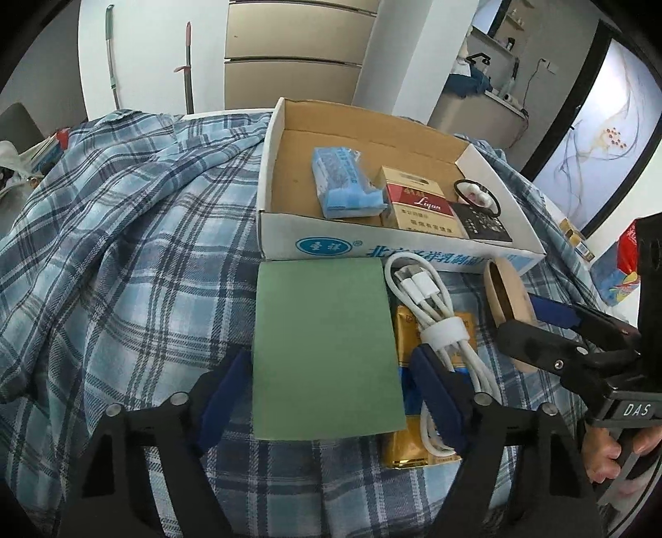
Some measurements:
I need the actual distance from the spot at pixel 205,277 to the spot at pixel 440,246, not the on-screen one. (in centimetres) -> approximately 14.6 cm
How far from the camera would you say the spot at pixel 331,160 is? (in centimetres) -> approximately 17.9 cm
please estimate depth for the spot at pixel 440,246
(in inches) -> approximately 5.8 in
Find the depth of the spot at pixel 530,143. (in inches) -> approximately 49.1 in
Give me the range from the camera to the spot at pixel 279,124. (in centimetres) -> approximately 20.5 cm
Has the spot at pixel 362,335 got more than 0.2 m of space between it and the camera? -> no
